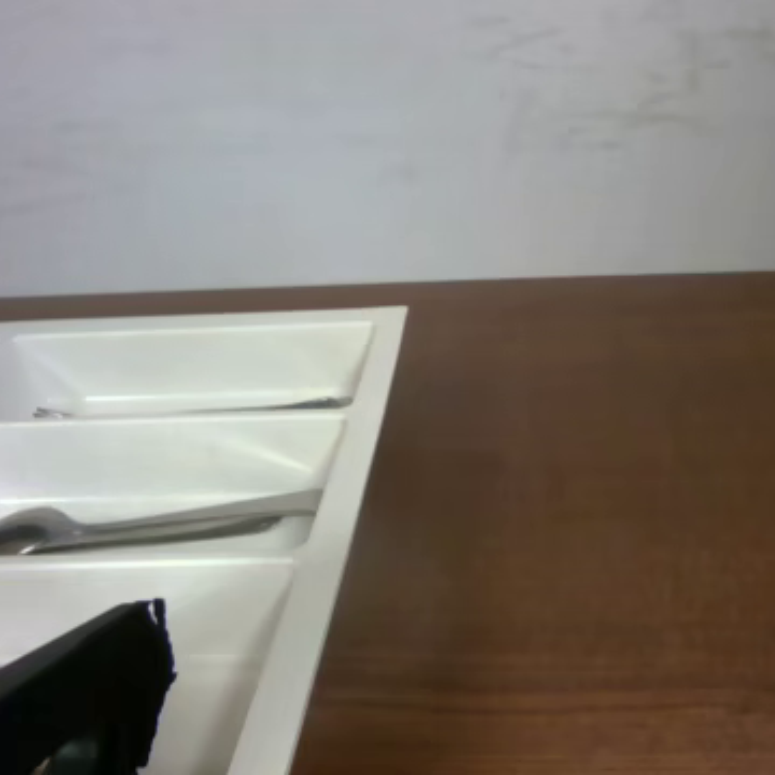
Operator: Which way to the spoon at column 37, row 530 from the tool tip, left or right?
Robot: From what I can see, left.
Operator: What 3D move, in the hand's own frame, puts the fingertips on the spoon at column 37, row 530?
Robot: Shift 24.1 centimetres left, 14.9 centimetres down and 22.5 centimetres forward.
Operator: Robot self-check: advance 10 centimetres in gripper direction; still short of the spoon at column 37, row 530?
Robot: yes
